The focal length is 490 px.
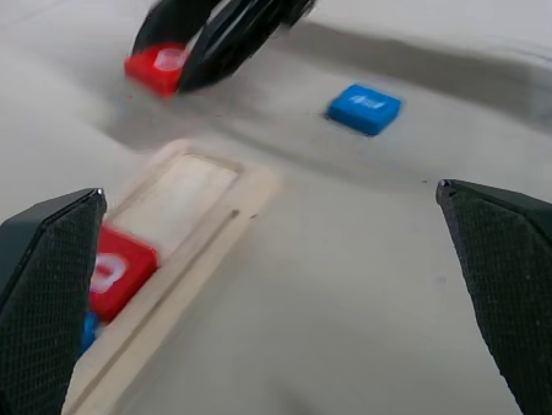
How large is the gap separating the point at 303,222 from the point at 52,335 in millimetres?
142

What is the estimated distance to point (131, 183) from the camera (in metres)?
0.214

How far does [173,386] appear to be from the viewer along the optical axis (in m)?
0.149

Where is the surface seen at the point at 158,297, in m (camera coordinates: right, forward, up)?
(-0.042, 0.173, -0.032)

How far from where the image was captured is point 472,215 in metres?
0.094

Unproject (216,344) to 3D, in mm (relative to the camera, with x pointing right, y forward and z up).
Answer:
(-20, 161, -45)

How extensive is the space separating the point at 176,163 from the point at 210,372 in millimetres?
108

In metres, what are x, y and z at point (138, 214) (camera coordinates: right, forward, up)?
(-0.058, 0.202, -0.003)

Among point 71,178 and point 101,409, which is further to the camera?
point 71,178

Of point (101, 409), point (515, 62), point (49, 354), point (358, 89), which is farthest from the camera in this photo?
point (515, 62)

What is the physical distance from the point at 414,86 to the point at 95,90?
193mm

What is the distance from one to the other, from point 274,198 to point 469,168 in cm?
9.8

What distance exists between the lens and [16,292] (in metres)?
0.061

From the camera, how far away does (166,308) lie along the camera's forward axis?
170 mm

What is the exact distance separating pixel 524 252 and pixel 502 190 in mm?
18

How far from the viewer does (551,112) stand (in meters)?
0.284

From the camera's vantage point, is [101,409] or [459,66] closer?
[101,409]

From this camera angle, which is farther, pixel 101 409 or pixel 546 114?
pixel 546 114

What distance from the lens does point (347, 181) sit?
228 mm

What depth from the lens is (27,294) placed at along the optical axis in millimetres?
64

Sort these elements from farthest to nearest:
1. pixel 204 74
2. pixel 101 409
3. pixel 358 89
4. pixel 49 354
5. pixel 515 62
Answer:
pixel 515 62
pixel 358 89
pixel 204 74
pixel 101 409
pixel 49 354

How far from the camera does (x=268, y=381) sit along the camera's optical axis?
0.502ft

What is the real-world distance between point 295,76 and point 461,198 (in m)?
0.219
